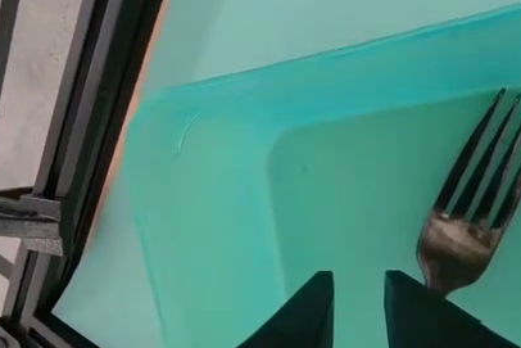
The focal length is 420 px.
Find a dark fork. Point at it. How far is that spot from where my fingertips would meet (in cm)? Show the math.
Where the fingertips would meet: at (356, 287), depth ≈ 11.0 cm
Dark fork: at (461, 235), depth ≈ 14.3 cm
Forward = object depth - fingertip depth = 14.3 - 11.0 = 3.3 cm
Right of the fingertips ≈ 3.9 cm
Down from the fingertips ≈ -1.2 cm
Total distance = √(forward² + right² + down²) = √(3.3² + 3.9² + (-1.2)²) = 5.2 cm
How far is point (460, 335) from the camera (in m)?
0.069
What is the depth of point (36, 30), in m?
1.225
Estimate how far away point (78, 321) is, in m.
0.208
